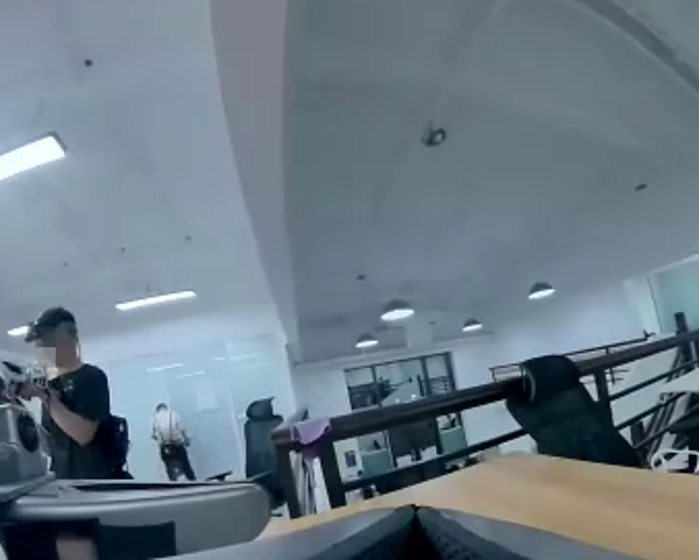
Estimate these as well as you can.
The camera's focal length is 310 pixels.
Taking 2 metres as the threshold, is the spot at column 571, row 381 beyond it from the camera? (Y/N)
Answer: N.
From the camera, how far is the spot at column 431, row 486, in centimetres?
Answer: 78.7 centimetres.
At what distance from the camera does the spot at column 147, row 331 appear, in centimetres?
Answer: 501.3 centimetres.
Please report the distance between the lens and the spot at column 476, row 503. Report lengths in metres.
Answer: 0.588 metres.
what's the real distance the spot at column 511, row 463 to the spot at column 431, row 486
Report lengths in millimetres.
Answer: 287 millimetres.
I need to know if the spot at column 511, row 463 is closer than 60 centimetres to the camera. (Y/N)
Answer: N.
